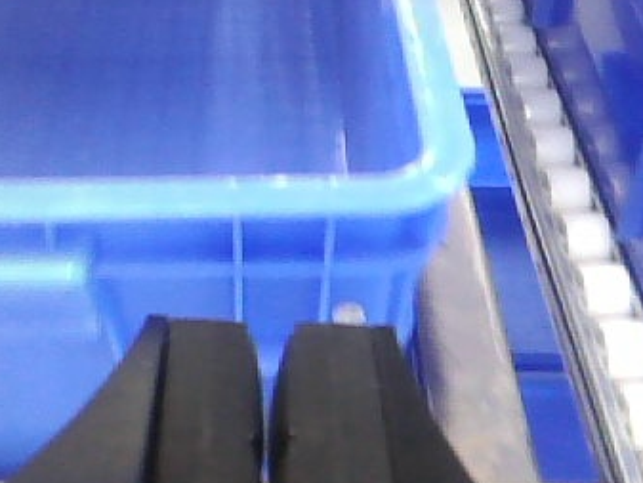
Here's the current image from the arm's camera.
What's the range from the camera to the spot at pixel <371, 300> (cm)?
29.3
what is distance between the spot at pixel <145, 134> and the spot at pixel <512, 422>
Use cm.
25.6
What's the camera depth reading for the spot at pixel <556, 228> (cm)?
51.2
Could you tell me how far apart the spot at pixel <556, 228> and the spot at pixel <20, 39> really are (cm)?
34.4
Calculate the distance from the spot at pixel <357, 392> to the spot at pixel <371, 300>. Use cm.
18.5
